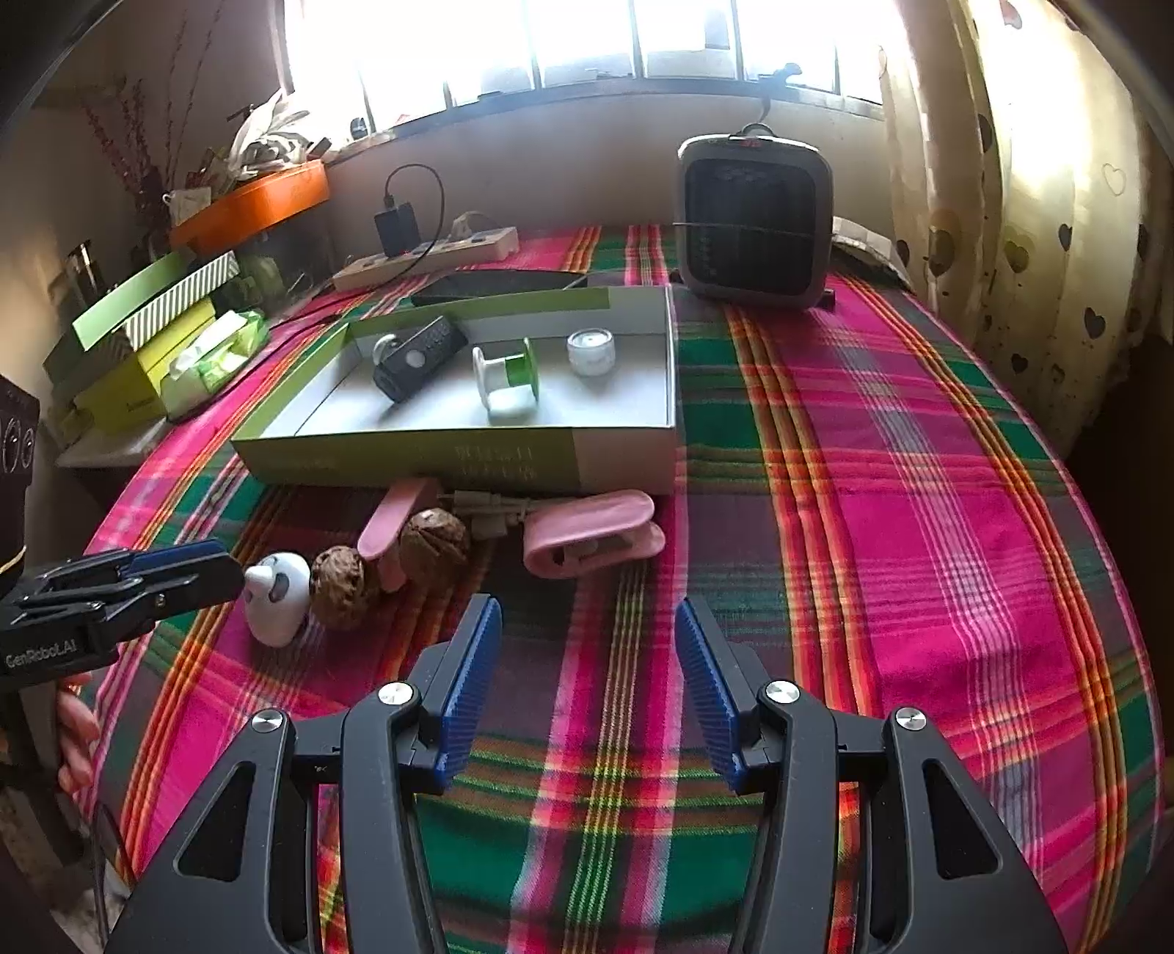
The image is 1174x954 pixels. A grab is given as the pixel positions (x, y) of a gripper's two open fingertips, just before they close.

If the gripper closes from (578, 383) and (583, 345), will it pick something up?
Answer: Yes

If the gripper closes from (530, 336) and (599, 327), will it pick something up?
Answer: No

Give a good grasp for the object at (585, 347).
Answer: [[553, 366], [632, 357]]

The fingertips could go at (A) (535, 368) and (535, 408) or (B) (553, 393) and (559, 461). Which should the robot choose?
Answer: A

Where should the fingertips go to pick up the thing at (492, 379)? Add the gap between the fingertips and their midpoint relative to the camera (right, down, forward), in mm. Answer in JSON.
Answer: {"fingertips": [[466, 415], [547, 365]], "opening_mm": 59, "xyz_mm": [-42, -57, 244]}

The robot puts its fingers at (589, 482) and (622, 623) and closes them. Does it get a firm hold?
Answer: No

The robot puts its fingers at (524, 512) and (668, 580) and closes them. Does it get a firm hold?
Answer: No

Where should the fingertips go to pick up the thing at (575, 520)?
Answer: [[494, 548], [695, 542]]

